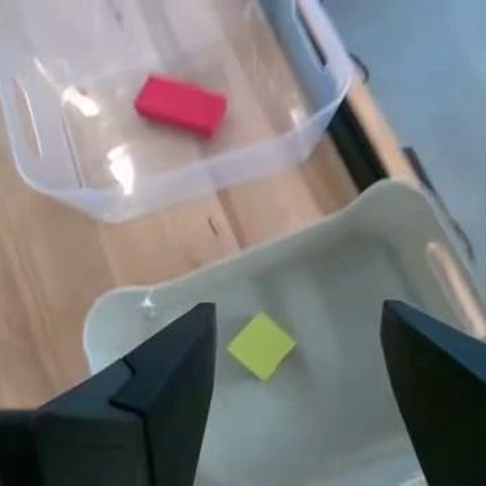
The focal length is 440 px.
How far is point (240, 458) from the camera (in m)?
0.275
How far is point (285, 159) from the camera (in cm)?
31.6
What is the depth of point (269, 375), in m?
0.289
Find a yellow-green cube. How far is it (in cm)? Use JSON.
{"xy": [261, 346], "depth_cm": 26.6}
